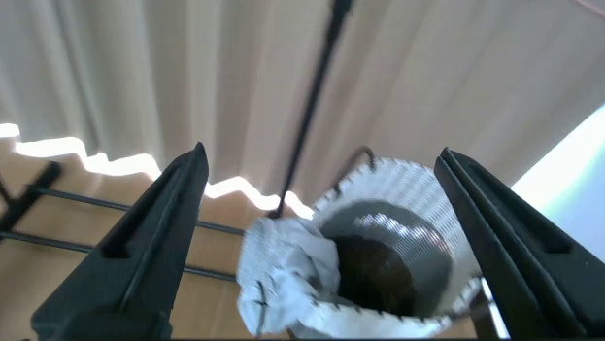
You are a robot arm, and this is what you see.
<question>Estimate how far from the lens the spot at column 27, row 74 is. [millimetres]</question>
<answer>Around 817 millimetres.</answer>
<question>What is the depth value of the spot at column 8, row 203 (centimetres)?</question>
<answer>Around 82.6 centimetres.</answer>
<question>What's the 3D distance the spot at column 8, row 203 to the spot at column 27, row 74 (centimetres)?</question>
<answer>Around 34.6 centimetres.</answer>
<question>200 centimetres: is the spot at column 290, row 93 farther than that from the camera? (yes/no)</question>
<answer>No.</answer>
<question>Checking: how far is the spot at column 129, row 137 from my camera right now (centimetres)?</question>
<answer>Around 101.7 centimetres.</answer>
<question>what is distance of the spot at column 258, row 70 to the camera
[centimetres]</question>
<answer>Around 86.6 centimetres.</answer>
